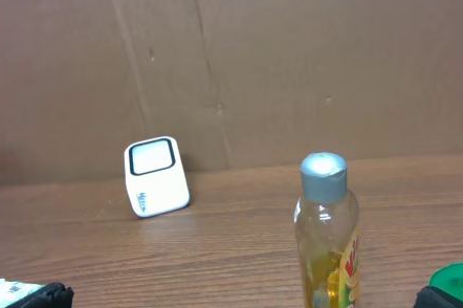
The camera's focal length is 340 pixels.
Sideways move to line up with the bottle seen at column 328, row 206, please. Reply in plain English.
Maybe 0.051 m right.

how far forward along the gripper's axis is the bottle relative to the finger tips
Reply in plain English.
Looks like 0.128 m.

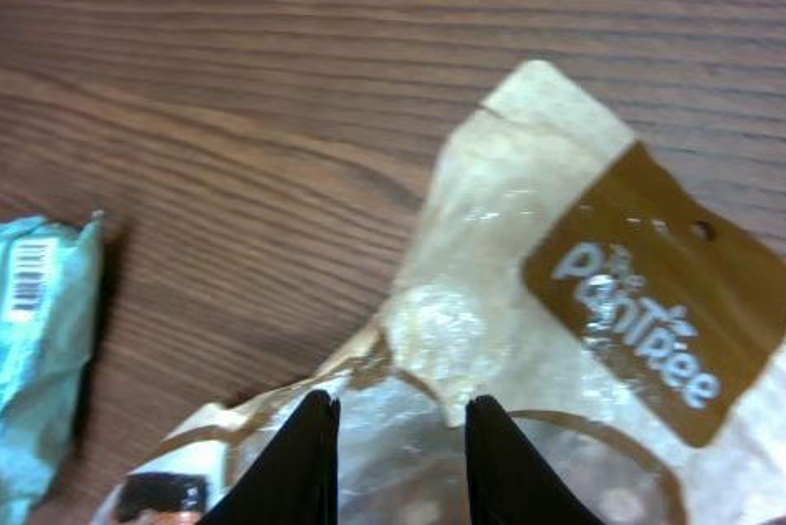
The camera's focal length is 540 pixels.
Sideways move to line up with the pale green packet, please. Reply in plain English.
Maybe 0.147 m left.

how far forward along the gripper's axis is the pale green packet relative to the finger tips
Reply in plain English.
Looks like 0.090 m.

